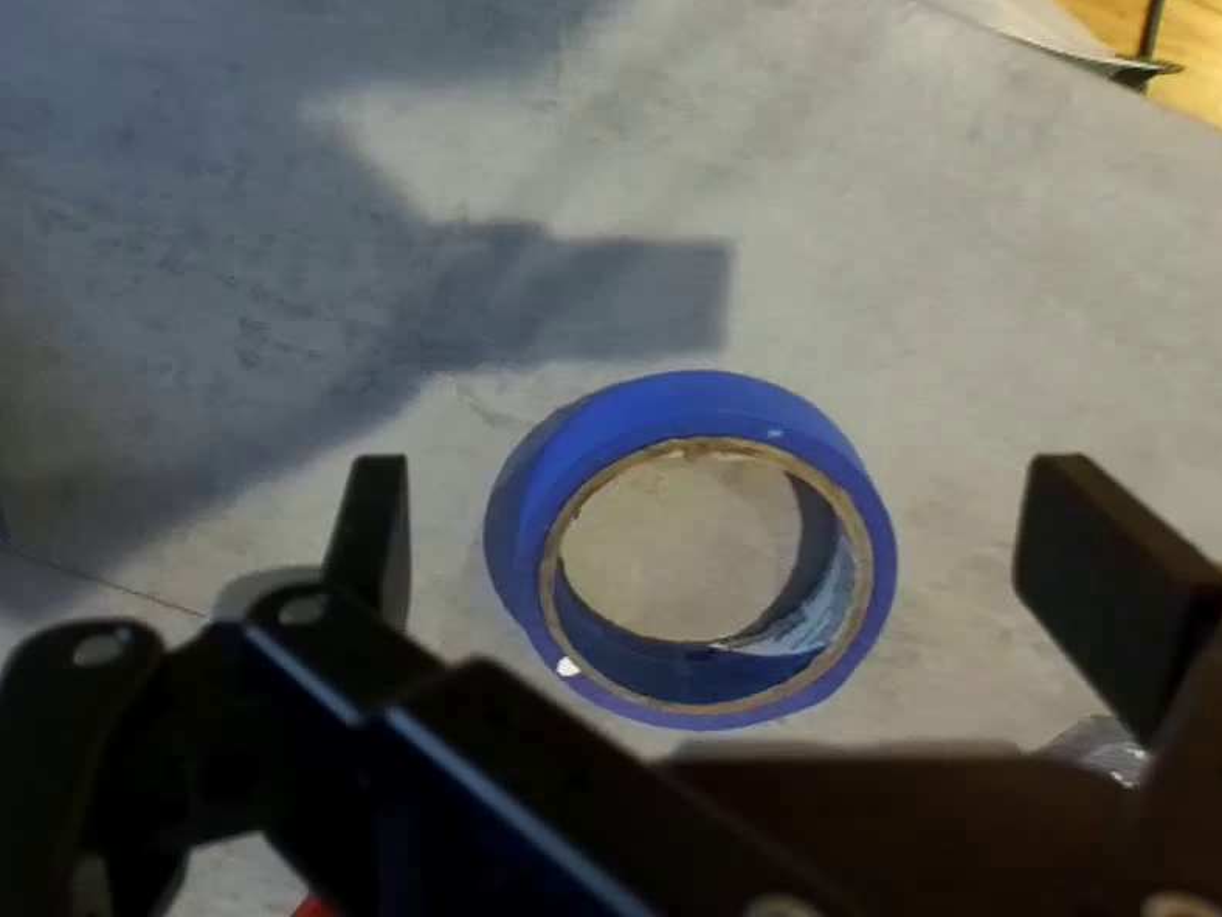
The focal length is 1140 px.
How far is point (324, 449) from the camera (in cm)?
29.4
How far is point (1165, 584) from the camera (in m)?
0.126
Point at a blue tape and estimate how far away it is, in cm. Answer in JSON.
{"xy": [698, 686], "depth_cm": 29.6}
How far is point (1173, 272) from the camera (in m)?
0.262
